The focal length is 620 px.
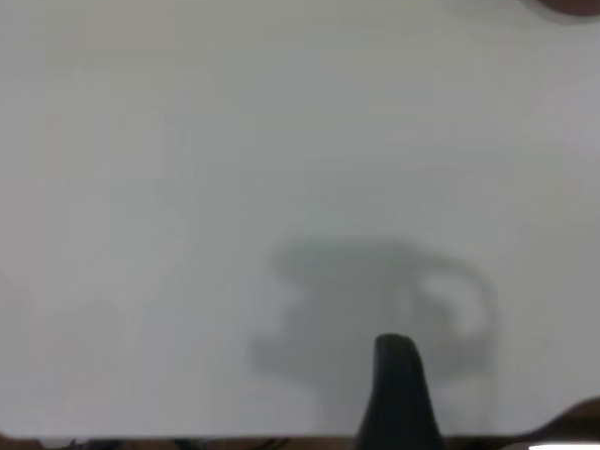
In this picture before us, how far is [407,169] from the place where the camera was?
1.473 feet

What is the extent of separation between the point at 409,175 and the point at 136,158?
0.691 feet

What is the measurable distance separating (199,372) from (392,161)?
0.704ft

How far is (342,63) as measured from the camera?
0.46 meters

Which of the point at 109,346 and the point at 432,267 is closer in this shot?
the point at 432,267

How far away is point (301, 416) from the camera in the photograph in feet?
1.49

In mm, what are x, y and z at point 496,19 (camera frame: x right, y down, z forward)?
(140, -146, 444)

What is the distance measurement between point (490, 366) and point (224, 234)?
0.21 metres

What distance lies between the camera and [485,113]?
0.44 meters

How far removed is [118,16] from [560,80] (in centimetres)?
33.6

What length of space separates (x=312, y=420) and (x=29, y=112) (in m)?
0.33

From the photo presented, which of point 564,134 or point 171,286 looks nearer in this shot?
point 564,134

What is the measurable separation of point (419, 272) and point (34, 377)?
0.31 metres

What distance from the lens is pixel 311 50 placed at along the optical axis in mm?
467

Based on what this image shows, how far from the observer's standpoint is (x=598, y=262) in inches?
16.61

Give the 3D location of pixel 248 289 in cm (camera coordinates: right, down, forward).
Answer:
(-3.8, 4.8, 46.5)

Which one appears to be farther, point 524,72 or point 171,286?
point 171,286

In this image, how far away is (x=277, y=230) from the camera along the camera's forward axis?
46.4cm

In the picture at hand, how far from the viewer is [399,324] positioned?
444 millimetres

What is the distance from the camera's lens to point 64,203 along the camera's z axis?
49.6 cm

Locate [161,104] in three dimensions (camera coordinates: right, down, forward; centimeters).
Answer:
(-10.8, -9.4, 48.6)
